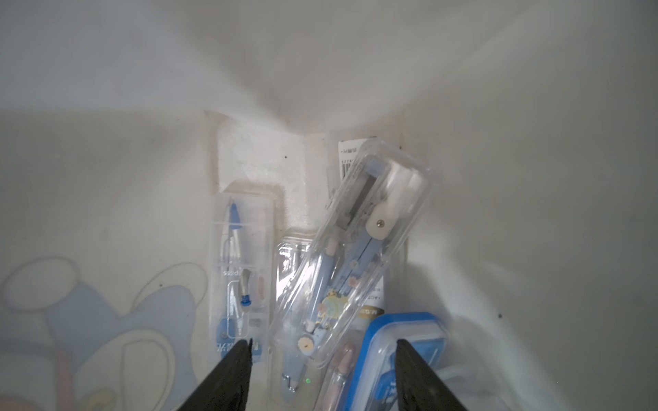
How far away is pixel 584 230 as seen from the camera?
120mm

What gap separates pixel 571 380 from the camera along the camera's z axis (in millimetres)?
124

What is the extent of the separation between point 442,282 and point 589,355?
3.10 inches

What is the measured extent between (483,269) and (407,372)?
0.117 m

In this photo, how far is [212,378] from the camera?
7.0cm

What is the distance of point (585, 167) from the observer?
120 millimetres

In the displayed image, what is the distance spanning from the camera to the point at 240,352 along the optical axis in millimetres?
82

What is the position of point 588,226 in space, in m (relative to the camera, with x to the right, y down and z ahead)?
(0.139, 0.006, 0.119)

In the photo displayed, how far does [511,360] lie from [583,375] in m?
0.032

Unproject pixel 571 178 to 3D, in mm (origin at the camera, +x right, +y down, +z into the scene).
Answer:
(135, -18, 124)

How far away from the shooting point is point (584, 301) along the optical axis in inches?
4.73

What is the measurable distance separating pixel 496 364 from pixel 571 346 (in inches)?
1.71

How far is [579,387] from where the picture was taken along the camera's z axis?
4.78 inches

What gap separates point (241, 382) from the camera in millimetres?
81

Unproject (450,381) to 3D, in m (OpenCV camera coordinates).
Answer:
(0.099, 0.120, 0.177)

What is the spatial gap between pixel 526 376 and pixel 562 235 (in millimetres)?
82

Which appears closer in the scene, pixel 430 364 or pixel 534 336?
pixel 534 336

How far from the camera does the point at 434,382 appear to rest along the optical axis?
0.225 feet

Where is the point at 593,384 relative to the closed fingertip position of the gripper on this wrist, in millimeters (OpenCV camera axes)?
(139, 31, 22)

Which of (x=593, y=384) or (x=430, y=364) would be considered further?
(x=430, y=364)

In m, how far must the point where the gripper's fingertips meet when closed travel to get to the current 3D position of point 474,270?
0.129
